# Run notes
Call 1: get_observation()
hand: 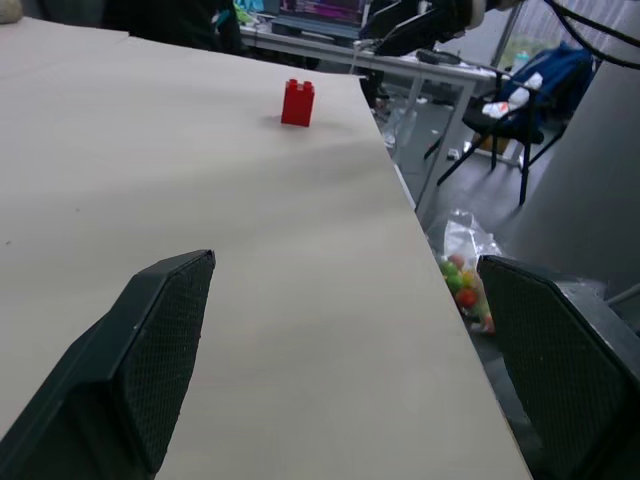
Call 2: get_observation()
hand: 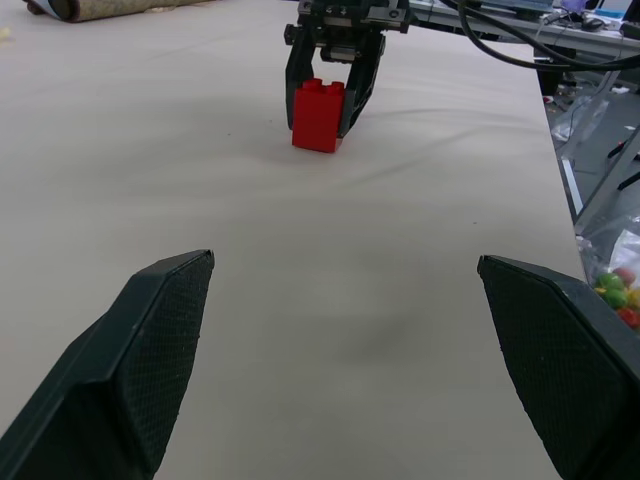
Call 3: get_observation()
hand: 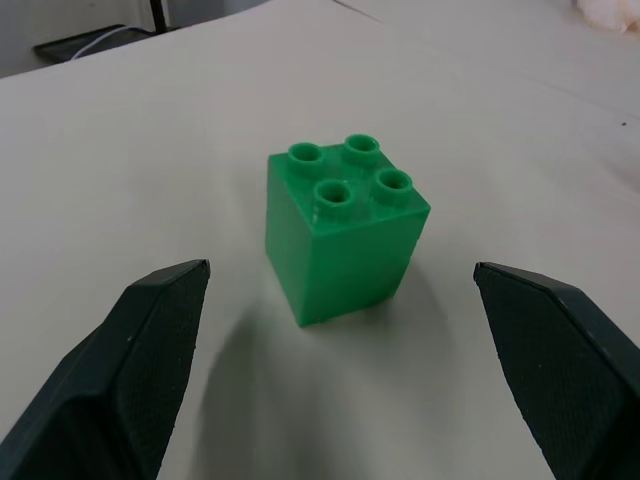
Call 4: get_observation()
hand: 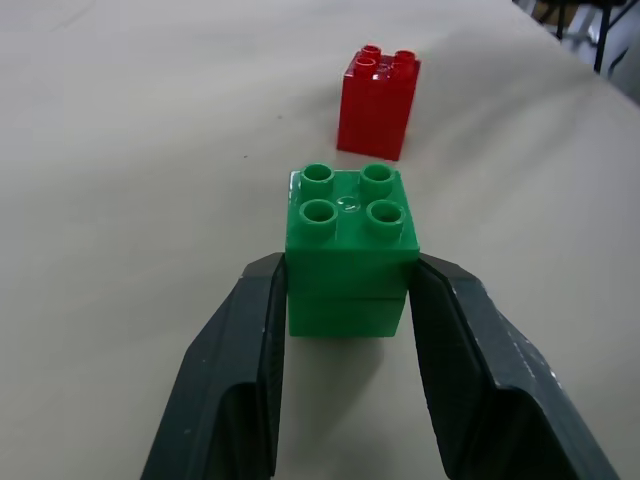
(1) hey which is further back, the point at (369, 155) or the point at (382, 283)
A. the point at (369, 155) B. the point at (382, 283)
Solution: A
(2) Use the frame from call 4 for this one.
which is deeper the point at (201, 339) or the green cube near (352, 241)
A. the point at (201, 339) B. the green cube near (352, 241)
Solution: B
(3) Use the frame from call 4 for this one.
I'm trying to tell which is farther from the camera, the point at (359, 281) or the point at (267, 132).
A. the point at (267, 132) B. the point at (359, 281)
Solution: A
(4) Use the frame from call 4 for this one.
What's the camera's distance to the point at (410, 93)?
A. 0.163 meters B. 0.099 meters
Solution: A
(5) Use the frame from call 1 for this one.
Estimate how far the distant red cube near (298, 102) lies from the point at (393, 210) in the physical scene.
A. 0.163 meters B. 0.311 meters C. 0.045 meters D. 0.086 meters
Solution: A
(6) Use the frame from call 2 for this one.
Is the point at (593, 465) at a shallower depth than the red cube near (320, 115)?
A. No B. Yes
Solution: B
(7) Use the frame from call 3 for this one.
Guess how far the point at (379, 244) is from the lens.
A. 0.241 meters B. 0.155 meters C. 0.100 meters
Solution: C
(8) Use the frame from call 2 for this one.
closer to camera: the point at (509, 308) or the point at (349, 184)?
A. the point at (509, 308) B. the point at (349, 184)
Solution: A
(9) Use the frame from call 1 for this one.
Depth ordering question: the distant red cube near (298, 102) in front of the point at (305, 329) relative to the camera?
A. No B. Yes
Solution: A
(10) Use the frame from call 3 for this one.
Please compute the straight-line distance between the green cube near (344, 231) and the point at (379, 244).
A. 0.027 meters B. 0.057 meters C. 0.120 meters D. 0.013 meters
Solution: D
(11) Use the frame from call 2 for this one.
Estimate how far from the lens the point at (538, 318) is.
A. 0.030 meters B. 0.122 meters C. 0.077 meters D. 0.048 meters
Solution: C
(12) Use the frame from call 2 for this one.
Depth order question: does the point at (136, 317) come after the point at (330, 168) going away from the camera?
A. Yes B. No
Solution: B
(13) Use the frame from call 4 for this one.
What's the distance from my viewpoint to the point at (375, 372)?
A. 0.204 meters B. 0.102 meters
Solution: B
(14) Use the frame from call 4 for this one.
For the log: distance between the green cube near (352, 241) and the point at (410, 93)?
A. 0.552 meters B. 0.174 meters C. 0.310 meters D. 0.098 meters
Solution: D
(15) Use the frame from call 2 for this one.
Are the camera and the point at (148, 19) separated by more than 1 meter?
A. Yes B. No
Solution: B
